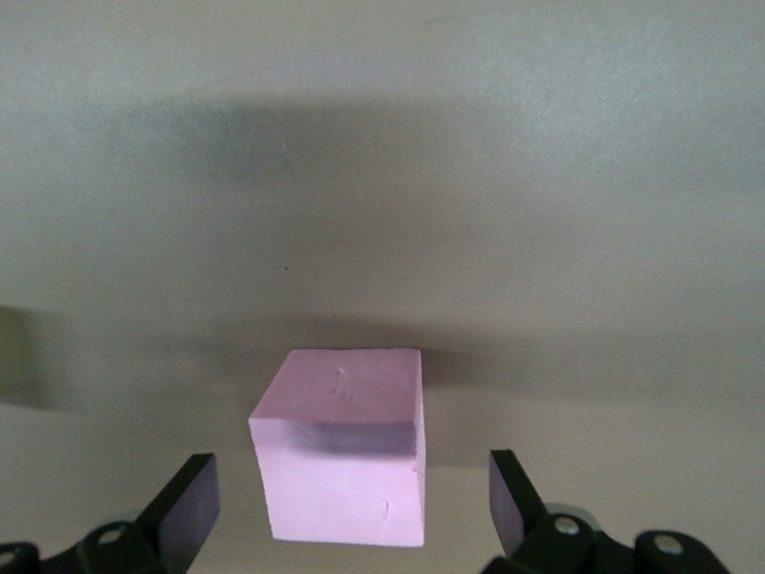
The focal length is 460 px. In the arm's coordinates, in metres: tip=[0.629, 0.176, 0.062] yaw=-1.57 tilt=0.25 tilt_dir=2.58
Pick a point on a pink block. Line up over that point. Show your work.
Pink block: pixel (338, 423)
Spot straight below the gripper: (357, 447)
Gap right in the picture ≈ -0.007 m
Gap up in the picture ≈ 0.009 m
Picture right, in the arm's axes = (cos(yaw), sin(yaw)) = (cos(-1.57), sin(-1.57)) = (0.001, -1.000)
Picture up, in the arm's axes = (-sin(yaw), cos(yaw)) = (1.000, 0.001)
Move = gap right × picture right + gap up × picture up = -0.007 × (0.001, -1.000) + 0.009 × (1.000, 0.001) = (0.009, 0.007) m
Goal = tip + move = (0.629, 0.176) + (0.009, 0.007) = (0.638, 0.183) m
Distance to move = √(0.009² + 0.007²) = 0.011 m
Already lined up (within 0.02 m)? 0.011 < 0.02, so yes
